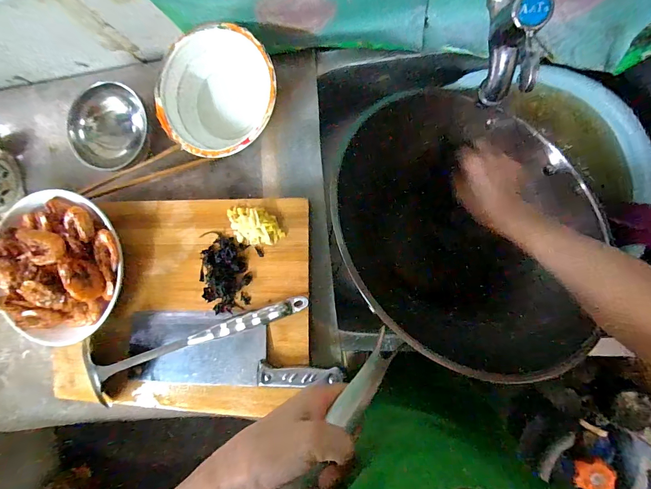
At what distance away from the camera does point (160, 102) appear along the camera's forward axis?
0.427 m

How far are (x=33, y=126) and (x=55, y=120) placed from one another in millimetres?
36

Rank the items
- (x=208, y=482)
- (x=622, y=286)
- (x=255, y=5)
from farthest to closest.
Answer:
(x=255, y=5), (x=622, y=286), (x=208, y=482)

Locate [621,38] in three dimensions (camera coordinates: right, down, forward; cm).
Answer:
(33.3, -23.2, 38.1)

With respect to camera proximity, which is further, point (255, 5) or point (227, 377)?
point (227, 377)

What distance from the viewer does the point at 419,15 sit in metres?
0.401

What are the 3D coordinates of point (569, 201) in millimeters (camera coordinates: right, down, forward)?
(318, -57, 441)

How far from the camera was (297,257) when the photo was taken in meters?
0.427

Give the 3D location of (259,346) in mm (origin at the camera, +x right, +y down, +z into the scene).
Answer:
(-81, 126, 421)

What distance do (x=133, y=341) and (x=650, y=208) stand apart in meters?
0.675

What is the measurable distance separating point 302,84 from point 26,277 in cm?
43.0

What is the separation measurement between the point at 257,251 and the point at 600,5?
19.04 inches

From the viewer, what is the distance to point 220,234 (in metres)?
0.444

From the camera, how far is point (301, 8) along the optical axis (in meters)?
0.383

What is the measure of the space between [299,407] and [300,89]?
0.382 meters

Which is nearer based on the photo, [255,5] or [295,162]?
[255,5]

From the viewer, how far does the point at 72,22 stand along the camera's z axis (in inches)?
16.24

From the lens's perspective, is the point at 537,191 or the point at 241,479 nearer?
the point at 241,479

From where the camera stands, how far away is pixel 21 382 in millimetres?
558

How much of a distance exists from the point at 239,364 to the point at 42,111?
495 millimetres

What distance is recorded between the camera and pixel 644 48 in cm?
36.6

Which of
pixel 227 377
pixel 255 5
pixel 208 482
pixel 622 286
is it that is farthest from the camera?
pixel 227 377

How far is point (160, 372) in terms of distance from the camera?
0.443m
